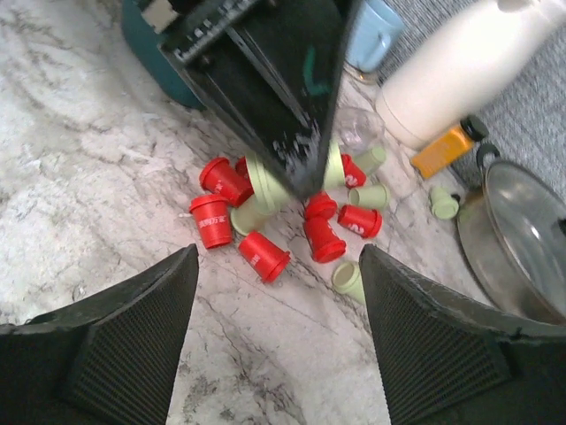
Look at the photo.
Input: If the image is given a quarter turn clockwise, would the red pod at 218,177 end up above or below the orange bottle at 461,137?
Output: above
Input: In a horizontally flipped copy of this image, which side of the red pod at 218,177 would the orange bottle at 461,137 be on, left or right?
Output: left
